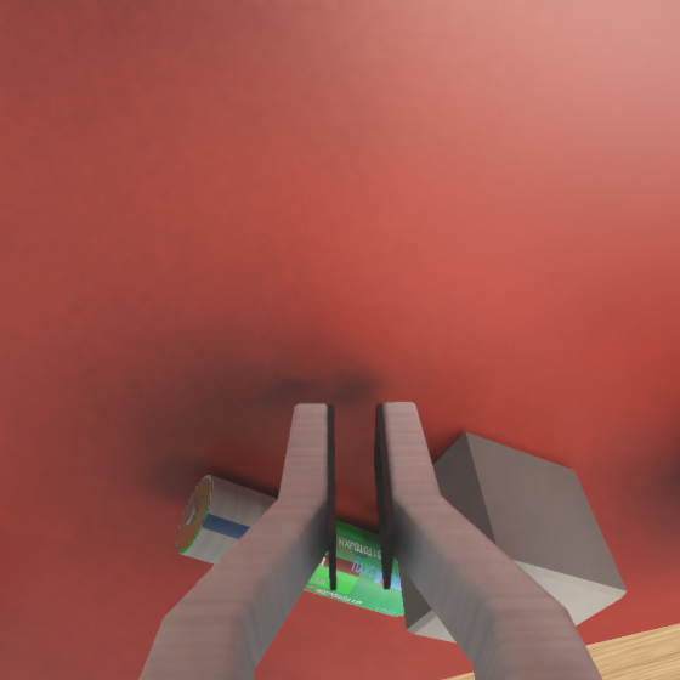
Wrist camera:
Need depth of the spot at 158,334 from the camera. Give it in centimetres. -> 12.7 centimetres.
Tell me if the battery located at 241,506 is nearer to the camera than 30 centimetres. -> Yes.
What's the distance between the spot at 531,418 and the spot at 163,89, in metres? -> 0.114 metres.
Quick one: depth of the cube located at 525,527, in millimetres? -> 133 millimetres.
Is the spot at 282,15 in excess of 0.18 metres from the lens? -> No.
